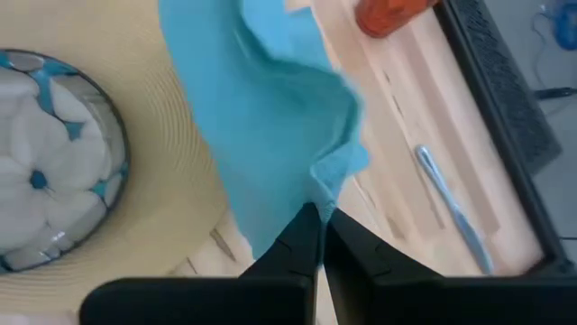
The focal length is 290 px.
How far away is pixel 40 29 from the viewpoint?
1.024 feet

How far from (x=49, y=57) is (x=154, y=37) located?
0.347ft

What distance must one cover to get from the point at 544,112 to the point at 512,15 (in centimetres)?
56.0

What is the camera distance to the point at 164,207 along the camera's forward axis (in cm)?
32.8

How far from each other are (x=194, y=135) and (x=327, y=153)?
10.55 inches

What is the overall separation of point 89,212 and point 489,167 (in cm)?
53.2

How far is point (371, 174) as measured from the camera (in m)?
0.395

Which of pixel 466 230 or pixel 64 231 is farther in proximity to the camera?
pixel 466 230

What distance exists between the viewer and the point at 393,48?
0.420 meters

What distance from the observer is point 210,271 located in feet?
1.100

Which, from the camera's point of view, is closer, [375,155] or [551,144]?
[375,155]

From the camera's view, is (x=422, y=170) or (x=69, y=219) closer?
(x=69, y=219)

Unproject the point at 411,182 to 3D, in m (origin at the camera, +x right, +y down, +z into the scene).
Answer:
(0.171, 0.025, 0.409)

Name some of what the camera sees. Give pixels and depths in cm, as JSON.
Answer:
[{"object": "napkin", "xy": [326, 184], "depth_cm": 10.4}]

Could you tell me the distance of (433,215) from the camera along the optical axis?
0.413 m

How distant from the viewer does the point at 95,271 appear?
30.5 cm

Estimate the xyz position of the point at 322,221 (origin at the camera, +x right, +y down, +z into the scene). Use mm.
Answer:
(10, 17, 89)

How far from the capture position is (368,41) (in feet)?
1.347
